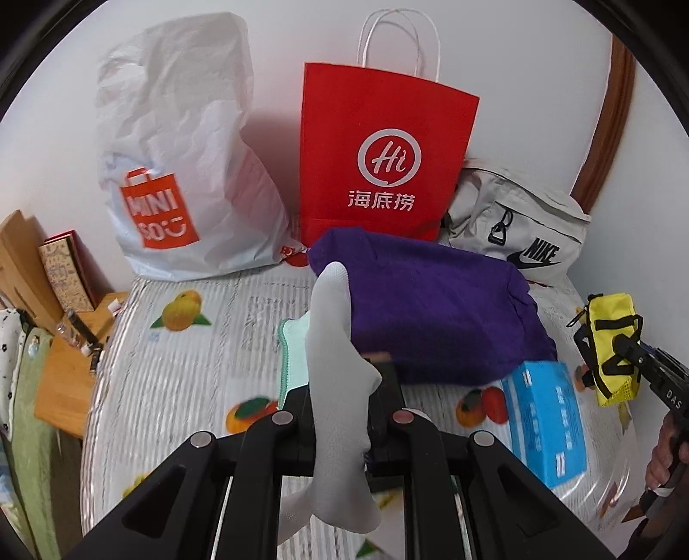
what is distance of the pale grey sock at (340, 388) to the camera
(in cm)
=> It's about 8.6cm away.
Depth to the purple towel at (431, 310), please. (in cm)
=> The purple towel at (431, 310) sits about 34.7cm away.
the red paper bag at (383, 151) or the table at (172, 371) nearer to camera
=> That would be the table.
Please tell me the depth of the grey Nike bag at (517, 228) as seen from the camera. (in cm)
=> It's about 35.9cm away.
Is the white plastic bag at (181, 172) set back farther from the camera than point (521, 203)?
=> No
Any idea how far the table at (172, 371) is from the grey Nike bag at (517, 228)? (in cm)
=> My estimate is 53.8cm.
